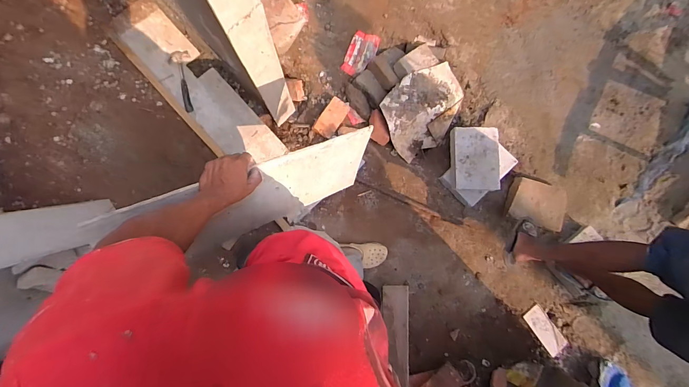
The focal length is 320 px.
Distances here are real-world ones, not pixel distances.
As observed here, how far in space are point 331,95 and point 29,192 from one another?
1277mm

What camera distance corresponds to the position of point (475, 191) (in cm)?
148.3

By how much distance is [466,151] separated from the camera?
4.692 feet

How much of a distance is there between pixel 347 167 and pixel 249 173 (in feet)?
1.102

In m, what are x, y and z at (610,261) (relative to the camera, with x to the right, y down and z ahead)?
(0.975, 0.248, 1.186)

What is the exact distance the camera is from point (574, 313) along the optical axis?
1307 millimetres

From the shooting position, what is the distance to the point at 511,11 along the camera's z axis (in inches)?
61.52

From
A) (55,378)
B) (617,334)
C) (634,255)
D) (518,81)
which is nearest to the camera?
(55,378)

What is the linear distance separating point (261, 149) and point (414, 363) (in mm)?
1079

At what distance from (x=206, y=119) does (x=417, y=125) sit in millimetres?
936

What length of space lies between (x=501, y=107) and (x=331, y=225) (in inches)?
39.32

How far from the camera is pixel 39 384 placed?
5.35 inches

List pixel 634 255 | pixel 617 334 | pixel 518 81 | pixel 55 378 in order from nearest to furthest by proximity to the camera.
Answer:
pixel 55 378 → pixel 634 255 → pixel 617 334 → pixel 518 81

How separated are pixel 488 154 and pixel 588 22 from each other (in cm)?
94.1

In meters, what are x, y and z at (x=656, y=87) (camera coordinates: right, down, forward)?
(1.492, -0.510, 1.548)

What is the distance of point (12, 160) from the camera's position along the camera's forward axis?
49.21 inches

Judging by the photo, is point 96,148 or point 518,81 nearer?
point 96,148

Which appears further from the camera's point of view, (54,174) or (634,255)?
(54,174)

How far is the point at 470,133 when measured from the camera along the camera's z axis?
4.632 ft

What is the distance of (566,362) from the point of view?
50.89 inches

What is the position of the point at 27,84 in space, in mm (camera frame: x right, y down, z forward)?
(-1258, -431, 1284)

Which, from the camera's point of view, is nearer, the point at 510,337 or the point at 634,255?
the point at 634,255

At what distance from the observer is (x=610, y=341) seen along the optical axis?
4.250 ft
